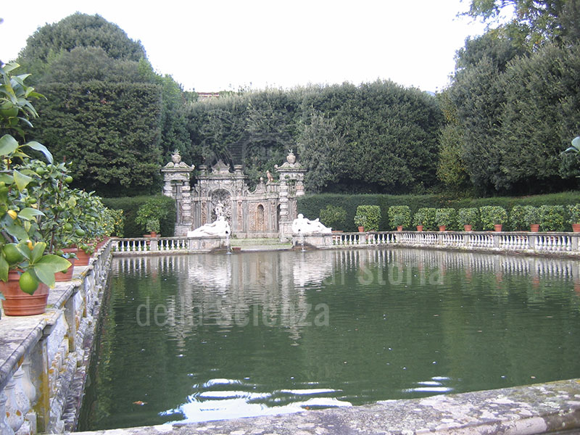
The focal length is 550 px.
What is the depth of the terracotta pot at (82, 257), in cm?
855.9
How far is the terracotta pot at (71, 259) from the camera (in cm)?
612.1
